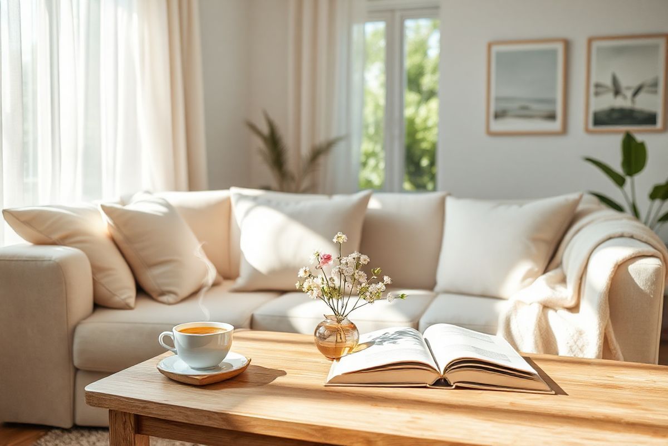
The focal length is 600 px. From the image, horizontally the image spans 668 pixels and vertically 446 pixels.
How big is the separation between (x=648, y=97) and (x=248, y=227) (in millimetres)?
3016

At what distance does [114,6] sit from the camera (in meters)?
3.28

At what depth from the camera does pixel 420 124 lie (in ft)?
15.7

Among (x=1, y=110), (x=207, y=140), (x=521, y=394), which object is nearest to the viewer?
(x=521, y=394)

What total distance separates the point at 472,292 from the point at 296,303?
2.56 ft

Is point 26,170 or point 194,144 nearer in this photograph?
point 26,170

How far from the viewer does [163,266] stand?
8.37 feet

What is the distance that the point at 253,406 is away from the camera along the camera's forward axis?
1.19 m

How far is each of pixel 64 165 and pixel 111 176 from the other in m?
0.35

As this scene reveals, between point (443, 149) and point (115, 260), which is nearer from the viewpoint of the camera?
point (115, 260)

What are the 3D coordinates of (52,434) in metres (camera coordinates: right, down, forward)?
(-1.04, 0.78, 2.22)

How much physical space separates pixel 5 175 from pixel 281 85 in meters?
2.74

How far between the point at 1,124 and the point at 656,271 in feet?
8.54

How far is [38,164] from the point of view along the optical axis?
2.77 m

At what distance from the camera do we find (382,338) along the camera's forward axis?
60.9 inches

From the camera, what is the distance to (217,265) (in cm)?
301

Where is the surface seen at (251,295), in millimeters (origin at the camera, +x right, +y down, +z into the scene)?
(-369, 324, 2699)

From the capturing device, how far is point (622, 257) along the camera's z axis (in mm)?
2057

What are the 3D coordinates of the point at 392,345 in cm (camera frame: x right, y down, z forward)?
(14, 30, 145)

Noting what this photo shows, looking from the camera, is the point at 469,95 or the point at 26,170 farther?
the point at 469,95

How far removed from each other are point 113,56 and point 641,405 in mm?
3029

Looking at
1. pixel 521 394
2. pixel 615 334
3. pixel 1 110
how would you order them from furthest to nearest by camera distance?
pixel 1 110
pixel 615 334
pixel 521 394

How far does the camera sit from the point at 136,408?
4.00 feet
